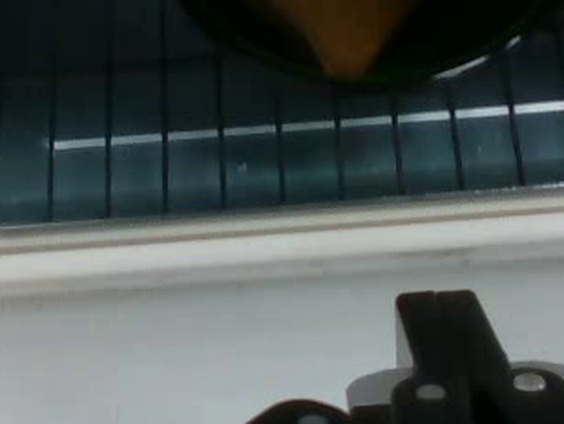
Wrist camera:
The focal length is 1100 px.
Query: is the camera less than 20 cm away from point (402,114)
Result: Nope.
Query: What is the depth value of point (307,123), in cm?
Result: 45.7 cm.
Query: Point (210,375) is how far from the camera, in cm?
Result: 44.9 cm.
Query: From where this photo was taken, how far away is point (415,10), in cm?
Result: 42.5 cm.
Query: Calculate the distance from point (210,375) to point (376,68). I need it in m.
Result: 0.141 m.
